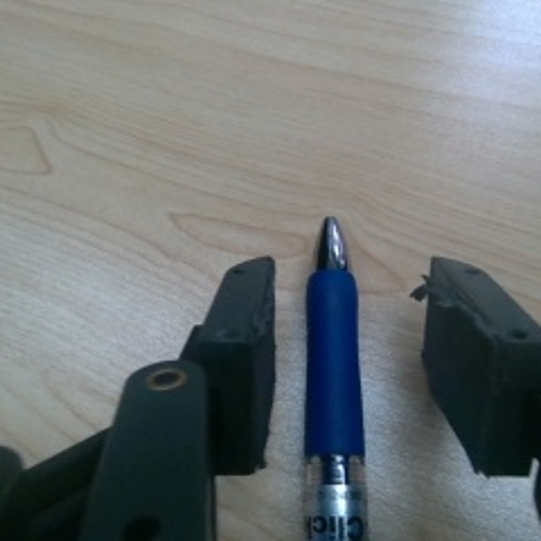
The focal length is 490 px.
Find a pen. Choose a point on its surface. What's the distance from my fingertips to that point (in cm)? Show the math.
Where the fingertips would meet: pixel (349, 298), depth: about 11.2 cm
Pen: pixel (336, 499), depth: about 8.9 cm
Forward = object depth - fingertip depth = 8.9 - 11.2 = -2.3 cm
Right of the fingertips: about -0.4 cm
Down from the fingertips: about 3.5 cm
Distance = sqrt(forward^2 + right^2 + down^2) = sqrt((-2.3)^2 + (-0.4)^2 + 3.5^2) = 4.2 cm
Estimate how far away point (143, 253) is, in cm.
12.1
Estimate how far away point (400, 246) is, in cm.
12.3
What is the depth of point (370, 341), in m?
0.111
